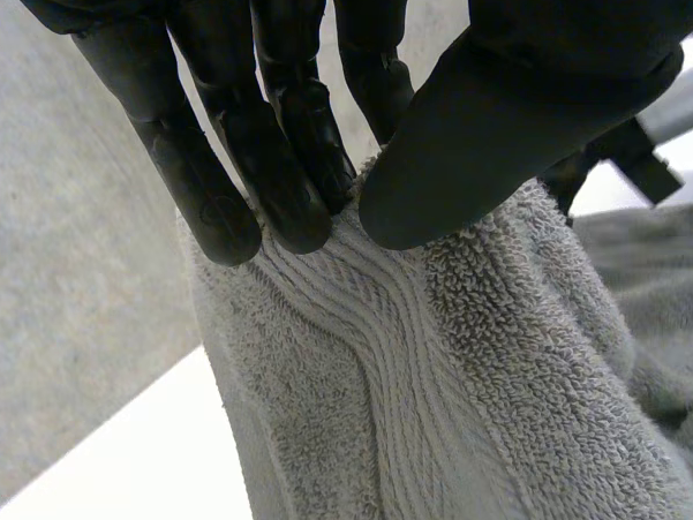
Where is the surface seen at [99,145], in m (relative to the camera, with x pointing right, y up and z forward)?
(-0.338, 0.156, 0.620)

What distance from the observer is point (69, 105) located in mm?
595

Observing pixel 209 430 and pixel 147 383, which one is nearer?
pixel 209 430

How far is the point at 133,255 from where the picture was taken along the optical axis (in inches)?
25.93

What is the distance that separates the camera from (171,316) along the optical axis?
2.292ft

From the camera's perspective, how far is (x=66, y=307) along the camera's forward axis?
24.23 inches

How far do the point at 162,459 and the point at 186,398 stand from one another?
0.099 meters

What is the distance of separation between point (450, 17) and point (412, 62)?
0.165m

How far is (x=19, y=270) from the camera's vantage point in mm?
581

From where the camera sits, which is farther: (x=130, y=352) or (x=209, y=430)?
(x=130, y=352)

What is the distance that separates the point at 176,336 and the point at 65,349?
149mm

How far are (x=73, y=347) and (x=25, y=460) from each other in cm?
15.6

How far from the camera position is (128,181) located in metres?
0.645

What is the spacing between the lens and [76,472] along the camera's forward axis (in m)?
0.580

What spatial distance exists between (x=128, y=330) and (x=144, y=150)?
0.263 m

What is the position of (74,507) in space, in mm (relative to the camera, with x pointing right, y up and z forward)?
(-313, -285, 521)

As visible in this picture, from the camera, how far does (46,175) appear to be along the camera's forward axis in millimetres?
588

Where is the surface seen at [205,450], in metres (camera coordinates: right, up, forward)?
(-0.157, -0.212, 0.504)

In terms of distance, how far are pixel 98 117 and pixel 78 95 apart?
1.33 inches

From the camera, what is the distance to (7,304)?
0.577 m
